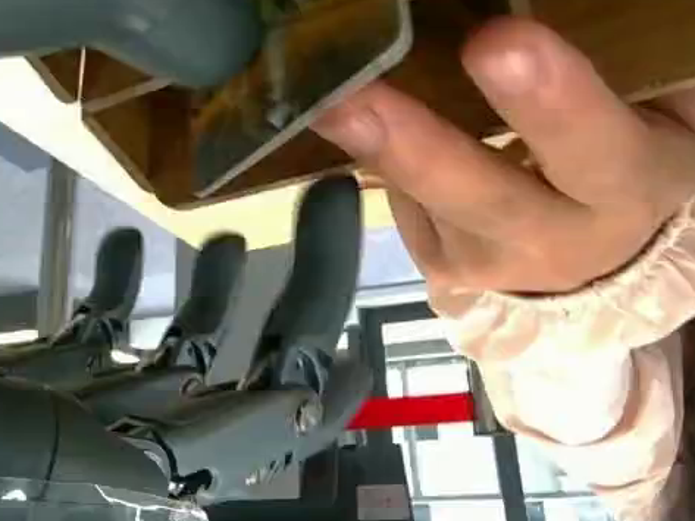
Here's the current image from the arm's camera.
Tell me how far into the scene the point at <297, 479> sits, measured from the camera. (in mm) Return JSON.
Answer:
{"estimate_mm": 912}
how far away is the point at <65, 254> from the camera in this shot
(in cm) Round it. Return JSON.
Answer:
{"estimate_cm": 137}
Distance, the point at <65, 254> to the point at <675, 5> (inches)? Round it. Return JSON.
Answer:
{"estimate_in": 56}
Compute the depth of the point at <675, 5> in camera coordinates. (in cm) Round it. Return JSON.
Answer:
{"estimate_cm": 14}
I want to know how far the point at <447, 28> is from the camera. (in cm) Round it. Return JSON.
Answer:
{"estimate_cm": 16}
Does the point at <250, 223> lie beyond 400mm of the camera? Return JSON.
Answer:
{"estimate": true}
